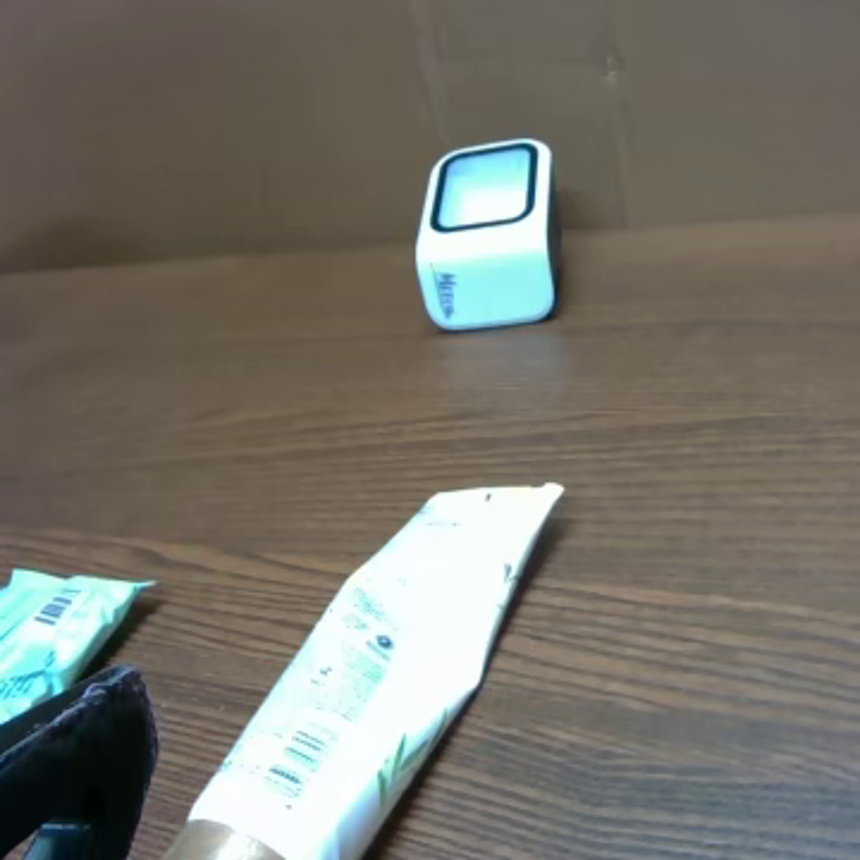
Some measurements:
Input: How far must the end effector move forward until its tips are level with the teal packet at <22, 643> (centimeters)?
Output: 18.9 cm.
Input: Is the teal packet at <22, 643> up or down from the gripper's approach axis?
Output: Down.
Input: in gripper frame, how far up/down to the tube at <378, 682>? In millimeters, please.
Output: Down 123 mm.
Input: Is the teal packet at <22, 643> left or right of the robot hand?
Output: Left.
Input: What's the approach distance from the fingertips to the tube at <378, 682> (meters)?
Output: 0.138 m.
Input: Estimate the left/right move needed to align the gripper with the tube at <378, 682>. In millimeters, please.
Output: Left 52 mm.
